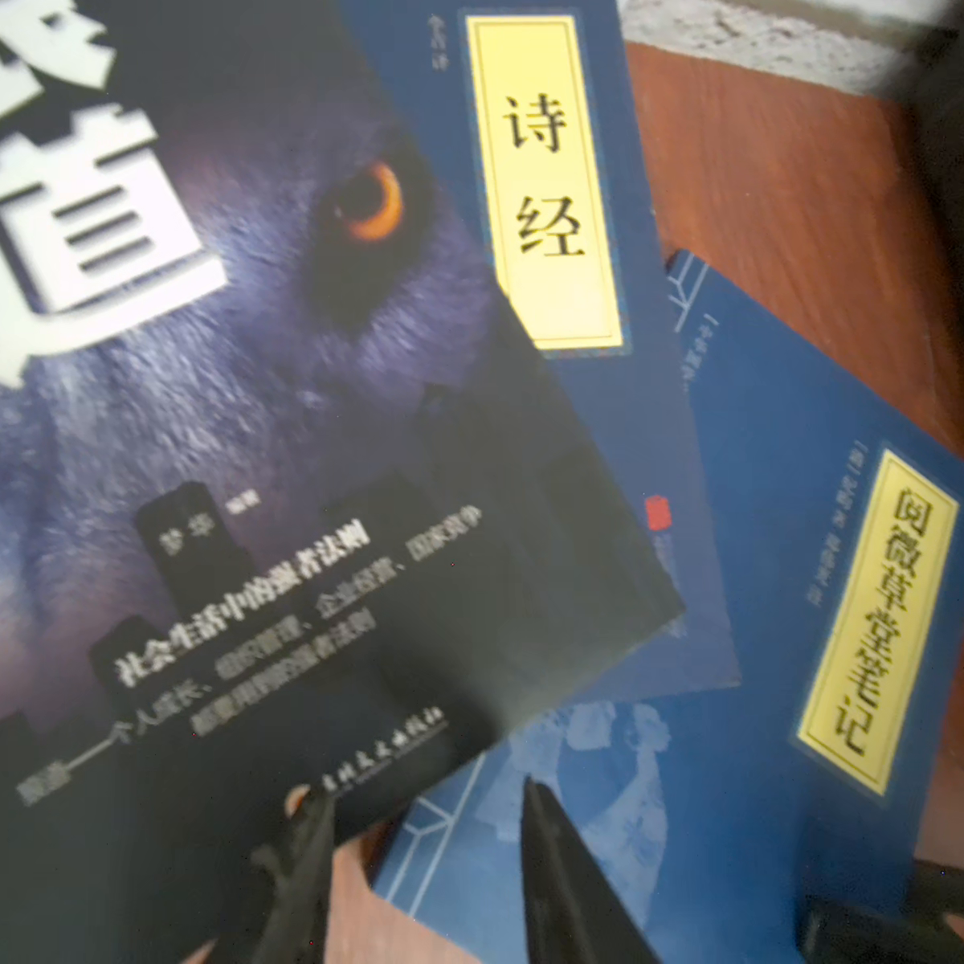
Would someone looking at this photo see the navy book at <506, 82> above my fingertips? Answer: yes
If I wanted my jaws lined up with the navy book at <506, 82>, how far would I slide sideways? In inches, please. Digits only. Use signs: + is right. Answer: 0.7
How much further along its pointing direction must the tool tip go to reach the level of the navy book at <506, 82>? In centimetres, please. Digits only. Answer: 10.5
